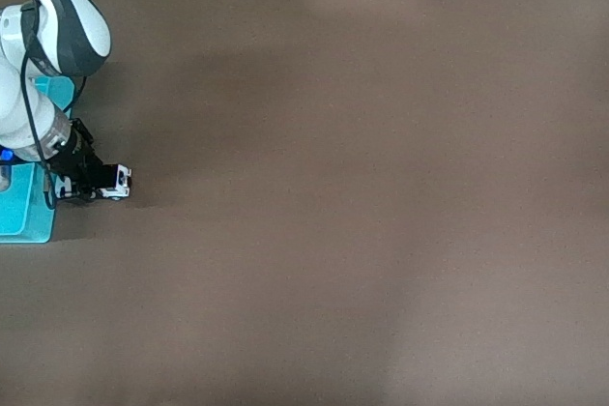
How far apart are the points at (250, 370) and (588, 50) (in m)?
0.828
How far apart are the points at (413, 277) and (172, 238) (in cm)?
41.1
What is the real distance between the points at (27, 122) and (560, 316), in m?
0.835
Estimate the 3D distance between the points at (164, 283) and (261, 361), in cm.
20.6
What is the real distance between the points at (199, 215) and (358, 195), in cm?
27.4
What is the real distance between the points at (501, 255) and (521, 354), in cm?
16.1
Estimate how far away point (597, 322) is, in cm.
102.4
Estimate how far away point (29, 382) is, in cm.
99.4
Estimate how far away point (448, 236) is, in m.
1.070
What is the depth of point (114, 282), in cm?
104.4
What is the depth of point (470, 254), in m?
1.060
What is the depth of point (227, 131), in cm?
113.0
